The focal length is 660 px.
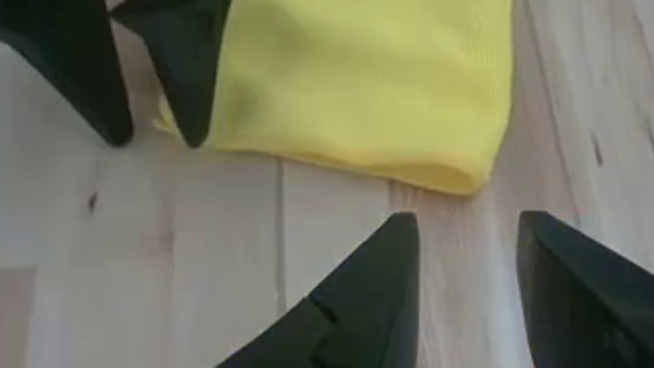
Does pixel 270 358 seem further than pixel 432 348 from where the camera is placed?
No

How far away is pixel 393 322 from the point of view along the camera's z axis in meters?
0.071

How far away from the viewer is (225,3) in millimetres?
242

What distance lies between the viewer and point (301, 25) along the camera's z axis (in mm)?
308

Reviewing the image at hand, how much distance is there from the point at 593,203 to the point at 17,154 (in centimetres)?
24.2

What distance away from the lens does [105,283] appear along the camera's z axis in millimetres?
271

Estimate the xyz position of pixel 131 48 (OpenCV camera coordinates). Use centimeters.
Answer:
(-8.7, -6.2, 31.0)

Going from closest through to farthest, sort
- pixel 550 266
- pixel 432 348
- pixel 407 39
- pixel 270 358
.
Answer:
pixel 270 358
pixel 550 266
pixel 432 348
pixel 407 39

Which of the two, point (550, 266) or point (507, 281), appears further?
point (507, 281)

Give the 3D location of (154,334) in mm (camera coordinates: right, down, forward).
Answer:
(-63, 55, 263)

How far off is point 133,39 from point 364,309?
0.268 m

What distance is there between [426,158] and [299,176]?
0.176 ft

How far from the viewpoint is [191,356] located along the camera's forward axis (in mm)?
260

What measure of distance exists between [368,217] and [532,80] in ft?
0.327

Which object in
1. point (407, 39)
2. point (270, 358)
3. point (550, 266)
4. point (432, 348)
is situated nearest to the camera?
point (270, 358)

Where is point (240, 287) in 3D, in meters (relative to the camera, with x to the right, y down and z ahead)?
(-0.032, 0.039, 0.269)

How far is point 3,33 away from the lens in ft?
0.771

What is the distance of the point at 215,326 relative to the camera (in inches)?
10.38

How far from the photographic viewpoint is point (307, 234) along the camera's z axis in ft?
0.902

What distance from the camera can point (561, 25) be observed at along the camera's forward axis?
12.08 inches

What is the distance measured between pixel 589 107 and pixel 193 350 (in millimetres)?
195

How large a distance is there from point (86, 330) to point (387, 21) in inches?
7.08
